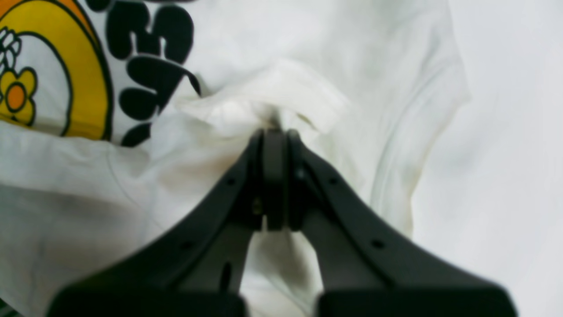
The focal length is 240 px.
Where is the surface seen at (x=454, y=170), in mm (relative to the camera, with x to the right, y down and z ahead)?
(121, 8, 170)

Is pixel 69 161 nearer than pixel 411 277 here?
No

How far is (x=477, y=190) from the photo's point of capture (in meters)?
0.169

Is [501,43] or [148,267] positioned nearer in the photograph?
[148,267]

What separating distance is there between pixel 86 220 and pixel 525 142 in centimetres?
29.2

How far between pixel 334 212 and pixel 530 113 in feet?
0.634

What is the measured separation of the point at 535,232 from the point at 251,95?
0.722ft

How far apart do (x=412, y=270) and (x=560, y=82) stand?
0.221m

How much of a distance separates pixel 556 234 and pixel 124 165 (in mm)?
295

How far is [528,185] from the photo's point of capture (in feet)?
0.554

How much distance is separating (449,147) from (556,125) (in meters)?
0.080

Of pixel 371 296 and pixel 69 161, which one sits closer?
pixel 371 296

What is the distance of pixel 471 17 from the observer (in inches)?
6.59

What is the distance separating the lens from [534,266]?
0.171 metres

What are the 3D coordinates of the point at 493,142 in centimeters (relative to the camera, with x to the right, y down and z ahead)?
(14.9, -1.2, 16.9)

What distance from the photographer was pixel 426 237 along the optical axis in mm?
171

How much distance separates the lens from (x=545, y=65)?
168mm

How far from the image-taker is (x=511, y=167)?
16.9 cm

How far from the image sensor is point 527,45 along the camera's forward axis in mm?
167

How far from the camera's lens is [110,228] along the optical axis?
14.0cm

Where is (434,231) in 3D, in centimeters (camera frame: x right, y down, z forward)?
(10.8, 5.2, 17.1)
